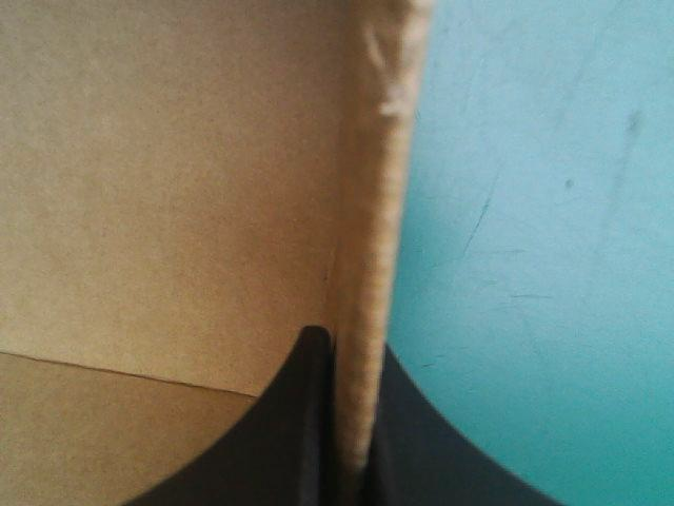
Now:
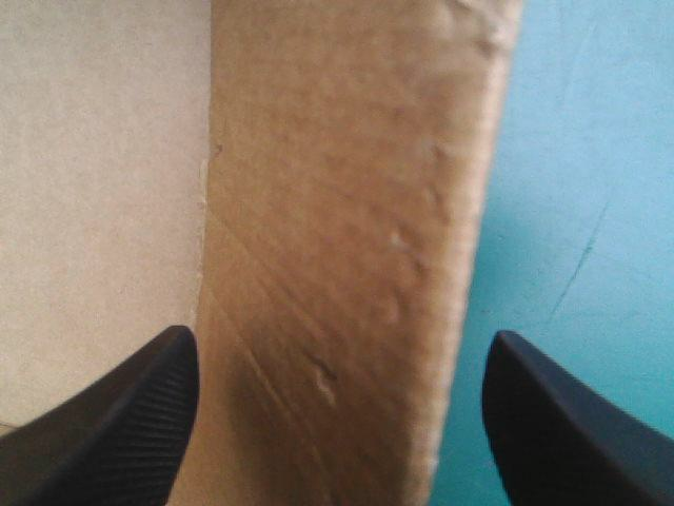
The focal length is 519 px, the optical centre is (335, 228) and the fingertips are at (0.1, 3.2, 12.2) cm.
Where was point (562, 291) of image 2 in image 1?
[470, 235]
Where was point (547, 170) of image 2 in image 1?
[458, 153]
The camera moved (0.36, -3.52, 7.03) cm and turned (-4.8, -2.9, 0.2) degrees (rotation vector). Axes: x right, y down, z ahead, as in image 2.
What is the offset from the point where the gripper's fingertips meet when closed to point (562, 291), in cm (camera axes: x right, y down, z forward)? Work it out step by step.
Match in image 1: (470, 235)
Lens distortion: small
Without the rotation = (470, 235) rotated by (4.8, 2.9, -0.2) degrees = (499, 191)
Disparity in y = 191 − 291 = -100 px
Pixels from centre = 191 − 228 = -37 px
Depth = (focal length × move down − pixels from centre × move ahead) / disparity = (519 × (-3.52) − (-37) × 7.03) / (-100) = (-1826.88 − (-260.11)) / (-100) = -1566.77 / (-100) = 15.7 cm
Right of the camera = (x − centre x) × depth / focal length = (562 − 335) × 15.7 / 519 = 6.9 cm
Down from the camera = (y − centre y) × depth / focal length = (291 − 228) × 15.7 / 519 = 1.9 cm
Offset = (right, down, depth) − fingertips = (6.9, 1.9, 15.7) − (0.1, 3.2, 12.2) = (6.8, -1.3, 3.5) cm
Between the fingers? no
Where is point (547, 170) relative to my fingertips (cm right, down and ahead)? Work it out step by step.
Match in image 1: (458, 153)
Lens distortion: small
Without the rotation = (458, 153) rotated by (4.8, 2.9, -0.2) degrees = (488, 106)
Disparity in y = 106 − 170 = -64 px
Pixels from centre = 106 − 228 = -122 px
Depth = (focal length × move down − pixels from centre × move ahead) / disparity = (519 × (-3.52) − (-122) × 7.03) / (-64) = (-1826.88 − (-857.66)) / (-64) = -969.22 / (-64) = 15.1 cm
Right of the camera = (x − centre x) × depth / focal length = (547 − 335) × 15.1 / 519 = 6.2 cm
Down from the camera = (y − centre y) × depth / focal length = (170 − 228) × 15.1 / 519 = -1.7 cm
Offset = (right, down, depth) − fingertips = (6.2, -1.7, 15.1) − (0.1, 3.2, 12.2) = (6.1, -4.9, 2.9) cm
Between the fingers? no
